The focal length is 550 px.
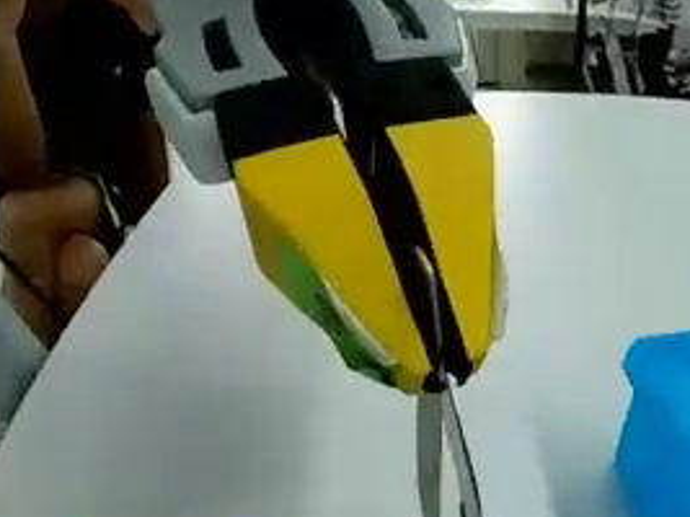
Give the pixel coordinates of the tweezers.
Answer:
(440, 471)

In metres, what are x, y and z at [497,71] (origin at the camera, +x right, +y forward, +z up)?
(0.786, 2.728, 1.018)

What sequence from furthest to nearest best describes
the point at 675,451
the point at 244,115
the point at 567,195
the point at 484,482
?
1. the point at 567,195
2. the point at 484,482
3. the point at 675,451
4. the point at 244,115

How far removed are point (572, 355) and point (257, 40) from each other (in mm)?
192

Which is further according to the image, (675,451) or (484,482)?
(484,482)

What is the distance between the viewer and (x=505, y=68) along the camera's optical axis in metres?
2.666

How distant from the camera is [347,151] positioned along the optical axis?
0.098 metres

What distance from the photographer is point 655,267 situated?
0.939 ft

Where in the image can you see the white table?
[249, 316]

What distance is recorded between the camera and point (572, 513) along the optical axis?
16.1cm

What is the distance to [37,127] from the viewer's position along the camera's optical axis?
70.6 cm

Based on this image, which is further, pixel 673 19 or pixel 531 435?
pixel 673 19

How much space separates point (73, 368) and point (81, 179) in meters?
0.642

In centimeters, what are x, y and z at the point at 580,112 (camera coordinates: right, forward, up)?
(26.5, 57.3, 17.3)

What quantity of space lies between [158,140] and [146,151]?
0.043 m

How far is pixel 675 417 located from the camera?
12.6cm

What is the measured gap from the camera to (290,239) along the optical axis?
0.296 ft

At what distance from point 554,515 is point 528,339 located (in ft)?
0.320

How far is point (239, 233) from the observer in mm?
368
